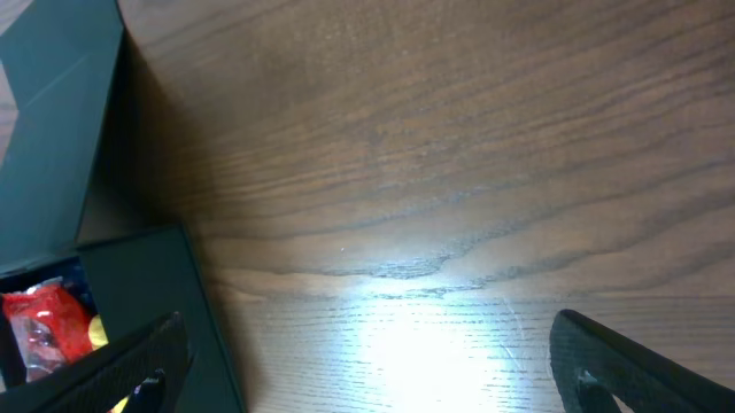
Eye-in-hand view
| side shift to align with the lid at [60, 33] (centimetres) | left: 28.2 |
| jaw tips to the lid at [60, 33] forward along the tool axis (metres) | 0.300 |
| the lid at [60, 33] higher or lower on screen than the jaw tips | higher |
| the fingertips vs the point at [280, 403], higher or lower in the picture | higher |
